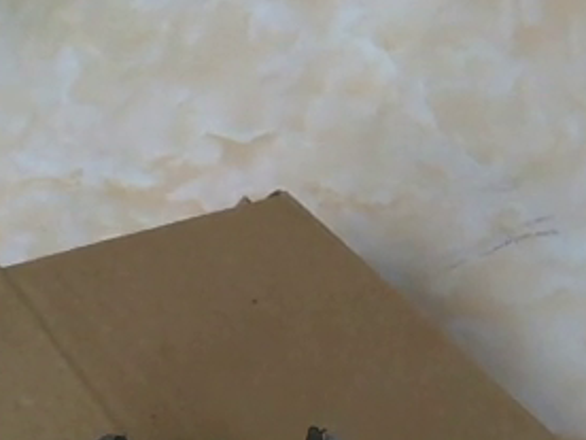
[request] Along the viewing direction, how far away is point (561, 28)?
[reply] Its depth is about 29.1 centimeters.
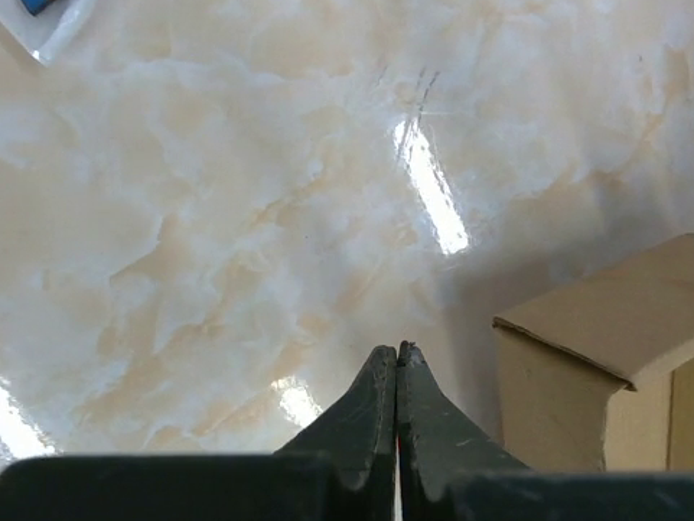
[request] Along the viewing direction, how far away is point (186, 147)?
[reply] Its depth is about 18.7 centimeters.
